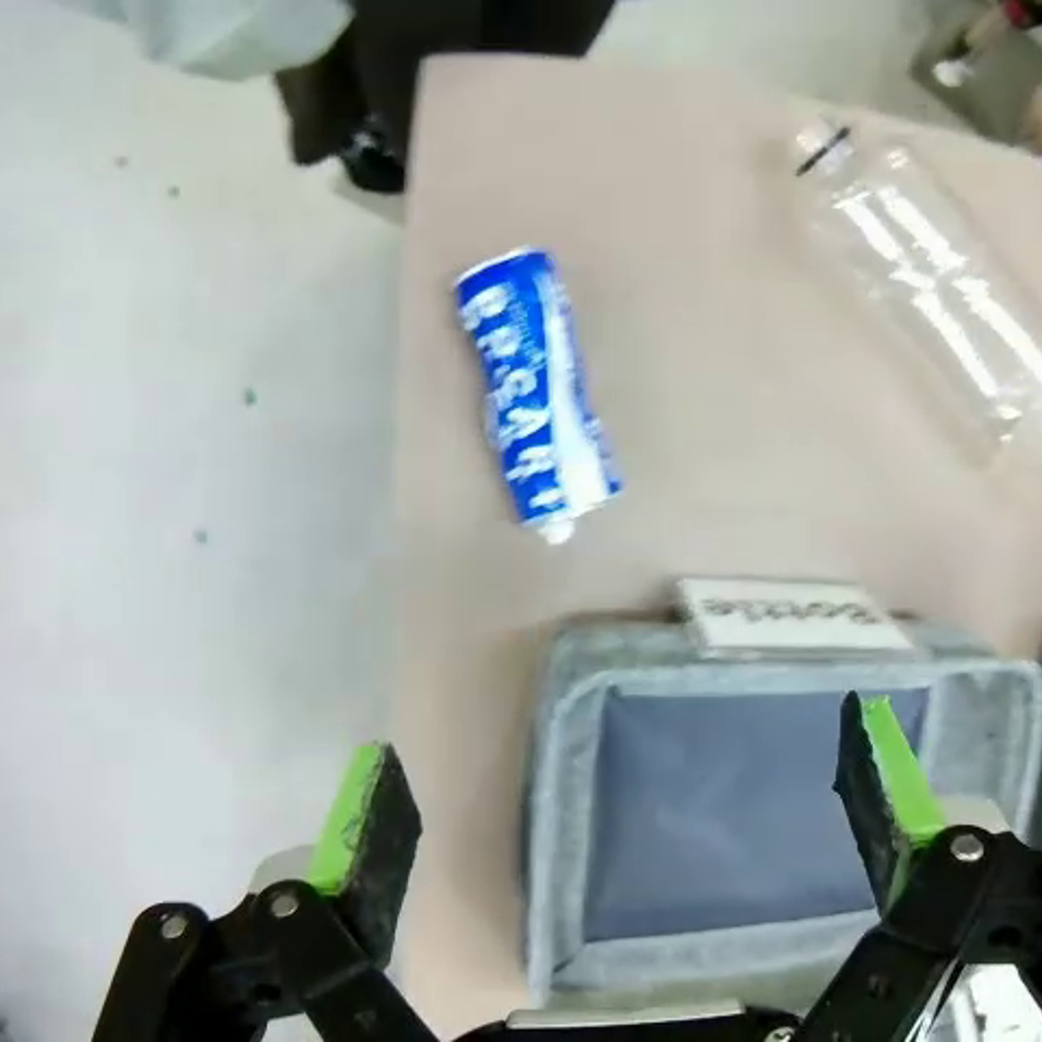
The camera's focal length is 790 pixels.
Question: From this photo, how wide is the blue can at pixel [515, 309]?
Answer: 50 millimetres

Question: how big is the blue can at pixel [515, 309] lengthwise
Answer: 131 millimetres

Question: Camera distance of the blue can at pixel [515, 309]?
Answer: 360 millimetres

